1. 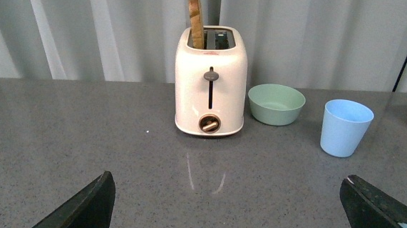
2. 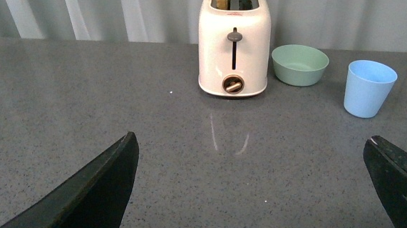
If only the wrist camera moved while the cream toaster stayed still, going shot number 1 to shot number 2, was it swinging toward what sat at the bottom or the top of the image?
the bottom
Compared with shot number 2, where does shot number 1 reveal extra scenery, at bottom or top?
top
